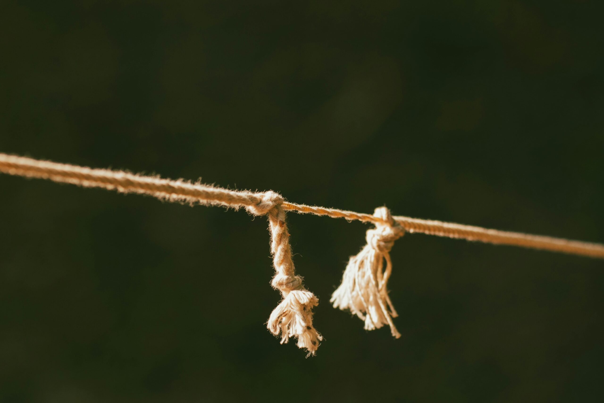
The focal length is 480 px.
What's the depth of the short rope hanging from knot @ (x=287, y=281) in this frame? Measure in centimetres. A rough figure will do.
Around 19 centimetres.
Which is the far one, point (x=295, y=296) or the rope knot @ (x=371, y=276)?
The rope knot @ (x=371, y=276).
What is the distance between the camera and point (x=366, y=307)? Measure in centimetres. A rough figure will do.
Around 23 centimetres.
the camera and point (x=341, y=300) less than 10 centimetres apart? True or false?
False.
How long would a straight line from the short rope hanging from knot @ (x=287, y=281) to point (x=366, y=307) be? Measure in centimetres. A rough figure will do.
Around 6 centimetres.
